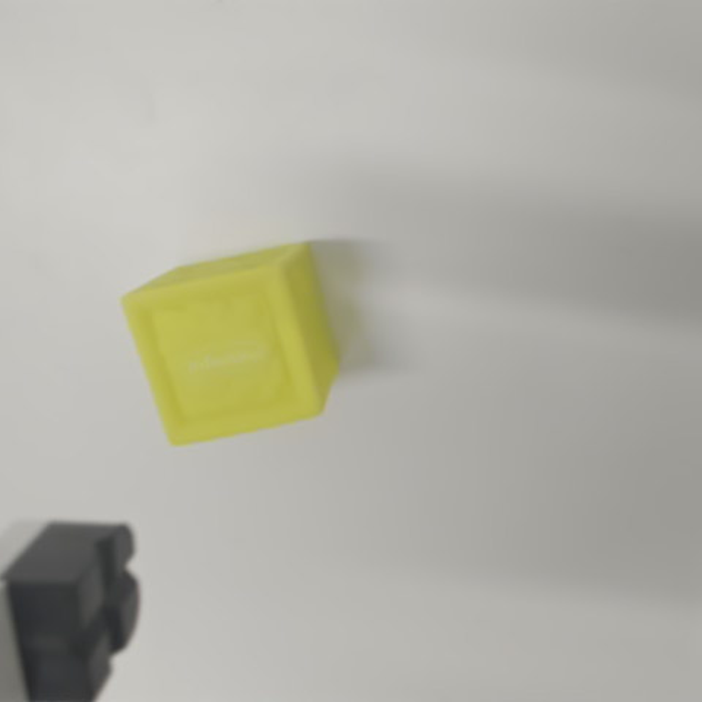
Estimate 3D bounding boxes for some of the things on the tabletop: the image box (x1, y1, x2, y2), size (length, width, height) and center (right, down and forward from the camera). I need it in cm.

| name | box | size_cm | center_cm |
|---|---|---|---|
| yellow cube | [123, 244, 338, 445] | [5.7, 5.6, 5.0] | [-3.8, -0.7, 27.6] |

